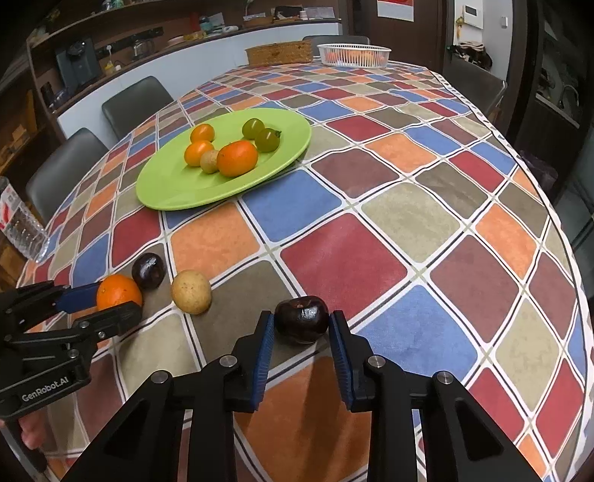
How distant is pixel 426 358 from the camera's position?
10.7 centimetres

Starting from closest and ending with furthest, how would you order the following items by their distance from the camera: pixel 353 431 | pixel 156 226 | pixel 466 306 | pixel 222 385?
1. pixel 222 385
2. pixel 353 431
3. pixel 466 306
4. pixel 156 226

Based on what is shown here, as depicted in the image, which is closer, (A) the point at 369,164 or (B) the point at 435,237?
(B) the point at 435,237

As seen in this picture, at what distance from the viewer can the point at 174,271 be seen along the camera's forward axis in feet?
0.539

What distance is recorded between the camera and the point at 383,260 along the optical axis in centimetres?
15.2

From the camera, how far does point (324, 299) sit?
13.9 cm

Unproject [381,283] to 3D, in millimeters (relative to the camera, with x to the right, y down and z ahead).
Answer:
(54, 27, 141)

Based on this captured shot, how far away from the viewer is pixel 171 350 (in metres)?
0.126

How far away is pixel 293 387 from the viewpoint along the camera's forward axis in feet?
0.355

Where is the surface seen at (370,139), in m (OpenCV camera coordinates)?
(0.088, -0.124, 0.255)

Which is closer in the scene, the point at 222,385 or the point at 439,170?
the point at 222,385

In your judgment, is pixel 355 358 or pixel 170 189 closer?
pixel 355 358

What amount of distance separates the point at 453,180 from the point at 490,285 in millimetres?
122

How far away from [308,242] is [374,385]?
115mm

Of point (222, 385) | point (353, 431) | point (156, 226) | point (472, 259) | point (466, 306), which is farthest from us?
point (156, 226)

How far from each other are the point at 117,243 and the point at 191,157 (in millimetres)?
126

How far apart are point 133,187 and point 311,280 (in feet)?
0.924

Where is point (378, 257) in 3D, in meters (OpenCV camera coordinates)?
(0.056, 0.011, 0.153)

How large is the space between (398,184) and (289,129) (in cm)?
14.2

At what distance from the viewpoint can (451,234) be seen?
0.158 meters

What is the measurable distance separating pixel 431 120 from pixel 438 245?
0.267 meters

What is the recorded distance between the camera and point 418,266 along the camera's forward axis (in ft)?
0.476

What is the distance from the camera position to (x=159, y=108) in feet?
2.894
